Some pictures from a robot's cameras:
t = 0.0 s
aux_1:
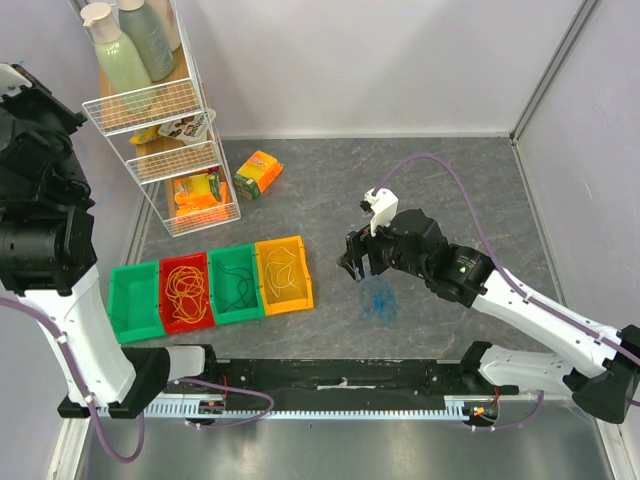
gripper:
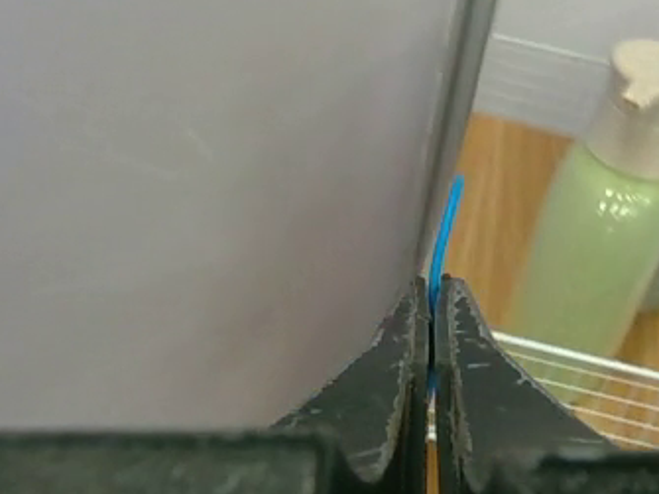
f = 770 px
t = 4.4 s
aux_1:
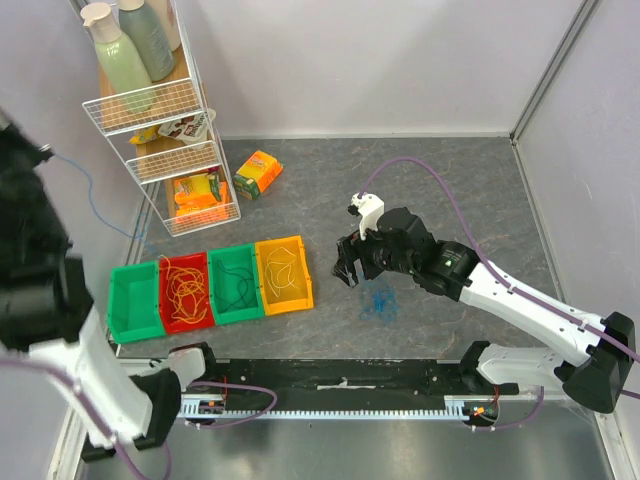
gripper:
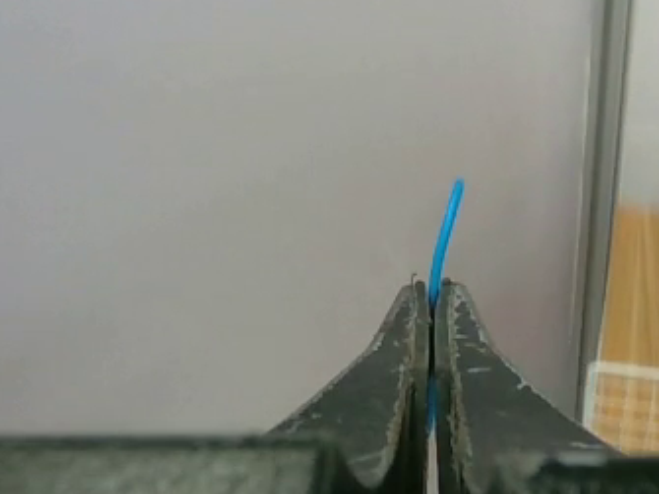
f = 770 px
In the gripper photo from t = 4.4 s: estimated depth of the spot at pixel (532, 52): 0.602 metres
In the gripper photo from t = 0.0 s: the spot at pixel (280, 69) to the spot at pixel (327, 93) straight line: 0.070 metres
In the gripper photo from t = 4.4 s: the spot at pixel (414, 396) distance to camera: 0.093 metres
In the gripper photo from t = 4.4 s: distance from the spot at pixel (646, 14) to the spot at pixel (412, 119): 0.321 metres
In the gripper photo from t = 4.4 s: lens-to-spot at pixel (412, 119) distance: 0.502 metres
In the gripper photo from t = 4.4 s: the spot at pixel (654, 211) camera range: 0.630 metres
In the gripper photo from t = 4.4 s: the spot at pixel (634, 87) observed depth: 0.704 metres
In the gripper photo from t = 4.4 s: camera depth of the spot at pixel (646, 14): 0.672 metres
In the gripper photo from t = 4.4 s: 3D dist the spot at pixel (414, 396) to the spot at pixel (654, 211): 0.602 metres
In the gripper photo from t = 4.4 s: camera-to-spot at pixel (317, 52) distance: 0.418 metres
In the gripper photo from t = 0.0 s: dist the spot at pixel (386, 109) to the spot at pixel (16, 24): 0.367 metres
